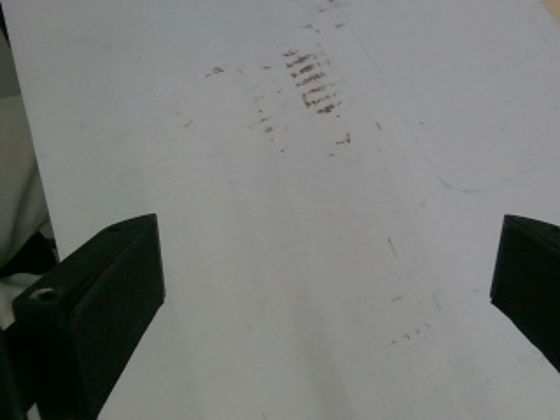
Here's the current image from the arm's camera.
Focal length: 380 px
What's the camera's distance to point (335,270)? Looking through the camera, point (335,270) is about 289 millimeters away.
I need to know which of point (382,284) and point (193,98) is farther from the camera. Between point (382,284) and point (193,98), the object deeper in the scene is point (193,98).
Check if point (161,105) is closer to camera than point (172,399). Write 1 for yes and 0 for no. 0
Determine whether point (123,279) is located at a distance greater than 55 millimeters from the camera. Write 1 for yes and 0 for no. 1
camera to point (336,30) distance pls The camera sees point (336,30) at a depth of 360 millimeters.
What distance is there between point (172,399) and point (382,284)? A straight line from point (172,399) to point (382,284) would be 170 millimeters long.
